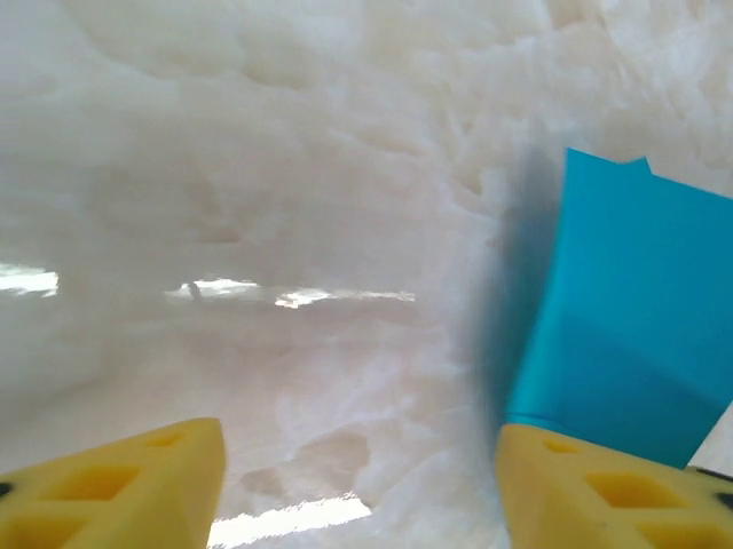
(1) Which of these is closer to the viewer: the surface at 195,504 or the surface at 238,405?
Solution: surface at 195,504
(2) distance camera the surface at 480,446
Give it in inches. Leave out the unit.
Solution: 6.5
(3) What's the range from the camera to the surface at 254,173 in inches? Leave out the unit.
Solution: 4.7
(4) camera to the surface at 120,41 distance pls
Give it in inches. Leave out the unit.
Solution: 4.1
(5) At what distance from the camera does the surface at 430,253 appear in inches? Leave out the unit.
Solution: 5.8
